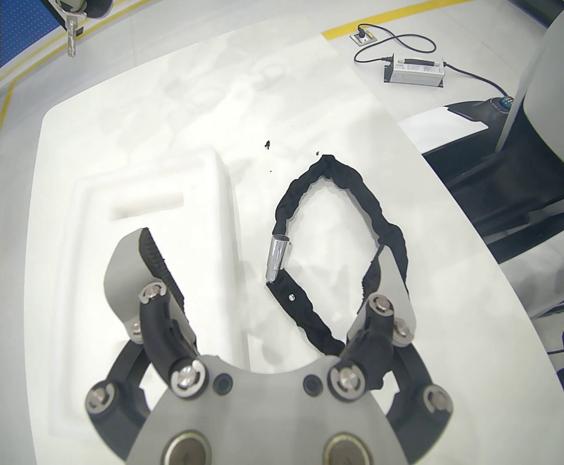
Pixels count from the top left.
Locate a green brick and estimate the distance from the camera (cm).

Not in view.

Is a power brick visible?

Yep.

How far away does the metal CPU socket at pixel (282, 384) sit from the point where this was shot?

Not in the image.

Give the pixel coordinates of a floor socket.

(365, 40)

